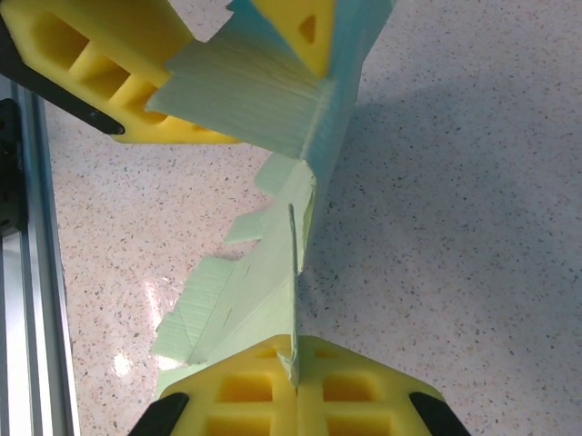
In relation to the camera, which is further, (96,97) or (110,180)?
(110,180)

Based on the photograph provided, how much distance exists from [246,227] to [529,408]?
275mm

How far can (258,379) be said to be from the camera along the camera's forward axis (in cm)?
7.2

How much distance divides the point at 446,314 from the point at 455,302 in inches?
0.50

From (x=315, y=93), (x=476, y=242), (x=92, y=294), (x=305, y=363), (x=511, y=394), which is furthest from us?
(x=92, y=294)

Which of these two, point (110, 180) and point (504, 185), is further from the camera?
point (110, 180)

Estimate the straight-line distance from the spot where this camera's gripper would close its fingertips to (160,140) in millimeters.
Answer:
71

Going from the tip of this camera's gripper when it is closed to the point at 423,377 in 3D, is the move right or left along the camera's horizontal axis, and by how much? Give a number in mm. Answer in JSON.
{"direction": "right", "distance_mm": 104}

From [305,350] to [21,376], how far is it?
1.209 ft

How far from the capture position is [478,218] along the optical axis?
32.7 centimetres

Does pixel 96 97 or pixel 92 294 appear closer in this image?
pixel 96 97

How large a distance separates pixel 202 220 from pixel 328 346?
0.30 m

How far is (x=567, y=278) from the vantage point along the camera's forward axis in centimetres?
29.7

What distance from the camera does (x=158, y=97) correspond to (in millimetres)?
82

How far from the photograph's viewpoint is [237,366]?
0.07 metres

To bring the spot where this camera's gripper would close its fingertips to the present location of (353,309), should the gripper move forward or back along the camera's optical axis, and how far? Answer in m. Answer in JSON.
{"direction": "forward", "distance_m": 0.218}

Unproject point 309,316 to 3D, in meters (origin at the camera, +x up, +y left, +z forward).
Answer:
(-0.084, -0.015, 0.314)

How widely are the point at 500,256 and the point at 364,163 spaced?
5.98 inches

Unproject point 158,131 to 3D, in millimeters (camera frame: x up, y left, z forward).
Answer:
(25, 37, 99)

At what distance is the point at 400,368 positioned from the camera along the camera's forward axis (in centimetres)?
28.8

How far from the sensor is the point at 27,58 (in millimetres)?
83

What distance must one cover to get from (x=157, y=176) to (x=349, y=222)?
0.22 meters

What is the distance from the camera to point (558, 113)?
358 mm

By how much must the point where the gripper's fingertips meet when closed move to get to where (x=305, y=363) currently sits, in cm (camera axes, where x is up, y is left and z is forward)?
(0.5, -0.1, -1.8)

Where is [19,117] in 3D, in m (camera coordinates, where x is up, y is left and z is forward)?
(0.134, 0.352, 0.454)

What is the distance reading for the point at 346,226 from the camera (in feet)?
1.12

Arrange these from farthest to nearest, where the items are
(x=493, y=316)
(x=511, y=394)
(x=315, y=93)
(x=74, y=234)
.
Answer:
(x=74, y=234), (x=493, y=316), (x=511, y=394), (x=315, y=93)
